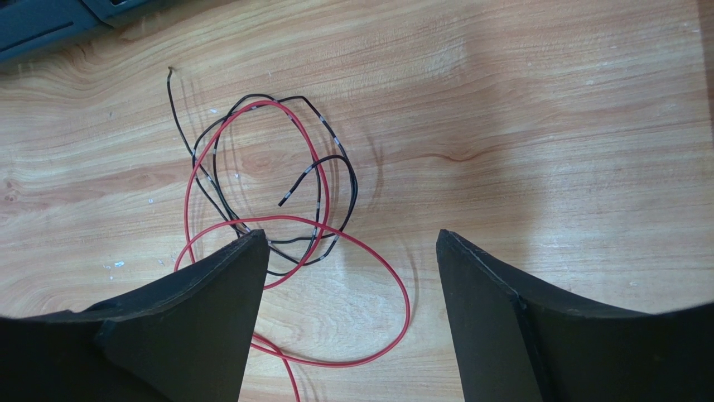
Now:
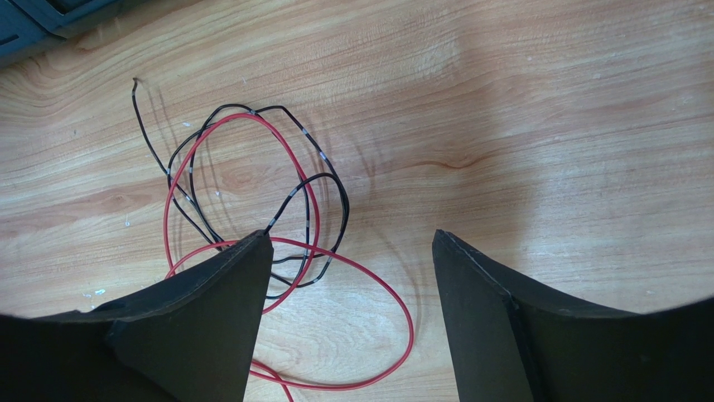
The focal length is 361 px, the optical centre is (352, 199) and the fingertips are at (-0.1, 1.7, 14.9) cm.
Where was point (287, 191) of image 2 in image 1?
[301, 176]
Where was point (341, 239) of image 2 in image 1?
[347, 222]
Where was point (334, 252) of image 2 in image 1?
[340, 234]
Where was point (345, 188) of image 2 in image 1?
[356, 175]
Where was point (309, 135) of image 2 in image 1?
[327, 124]
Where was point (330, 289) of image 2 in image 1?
[334, 270]
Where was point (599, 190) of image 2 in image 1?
[589, 187]
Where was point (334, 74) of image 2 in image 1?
[352, 71]
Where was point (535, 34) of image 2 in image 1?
[535, 42]
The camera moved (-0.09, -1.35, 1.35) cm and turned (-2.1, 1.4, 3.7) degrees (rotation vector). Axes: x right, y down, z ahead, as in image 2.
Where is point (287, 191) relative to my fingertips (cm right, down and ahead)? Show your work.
Same point in image 1: (301, 176)
Lens distortion: small
Without the rotation = (301, 176) rotated by (2.1, -1.4, -3.7) degrees = (290, 166)
Shift in y = 166 − 191 = -25 px
Pixels from centre = 166 − 199 = -33 px
Depth = (focal length × move down − pixels from centre × move ahead) / shift = (361 × (-1.35) − (-33) × 1.35) / (-25) = (-487.35 − (-44.55)) / (-25) = -442.8 / (-25) = 17.7 cm
Right of the camera = (x − centre x) × depth / focal length = (287 − 352) × 17.7 / 361 = -3.2 cm
Down from the camera = (y − centre y) × depth / focal length = (191 − 199) × 17.7 / 361 = -0.4 cm
From the fingertips = (right, down, depth) − fingertips = (-3.2, -0.4, 17.7) − (-0.1, 1.7, 14.9) = (-3.1, -2.1, 2.8) cm
Between the fingers? no
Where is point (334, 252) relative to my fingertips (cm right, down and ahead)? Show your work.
Same point in image 1: (340, 234)
Lens distortion: small
Without the rotation = (340, 234) rotated by (2.1, -1.4, -3.7) degrees = (333, 222)
Shift in y = 222 − 252 = -30 px
Pixels from centre = 222 − 199 = 23 px
Depth = (focal length × move down − pixels from centre × move ahead) / shift = (361 × (-1.35) − 23 × 1.35) / (-30) = (-487.35 − 31.05) / (-30) = -518.4 / (-30) = 17.3 cm
Right of the camera = (x − centre x) × depth / focal length = (334 − 352) × 17.3 / 361 = -0.9 cm
Down from the camera = (y − centre y) × depth / focal length = (252 − 199) × 17.3 / 361 = 2.5 cm
From the fingertips = (right, down, depth) − fingertips = (-0.9, 2.5, 17.3) − (-0.1, 1.7, 14.9) = (-0.8, 0.8, 2.4) cm
Between the fingers? no
